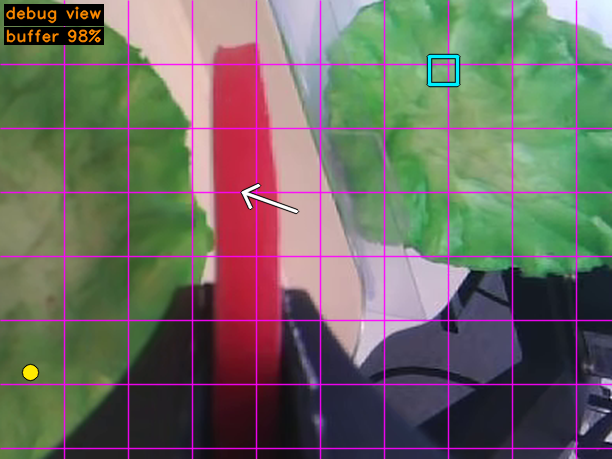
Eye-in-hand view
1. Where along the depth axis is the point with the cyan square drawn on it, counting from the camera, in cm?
approx. 24.8 centimeters
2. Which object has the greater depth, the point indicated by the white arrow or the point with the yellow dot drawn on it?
the point with the yellow dot drawn on it
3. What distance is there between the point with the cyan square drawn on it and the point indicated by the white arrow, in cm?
approx. 16.6 centimeters
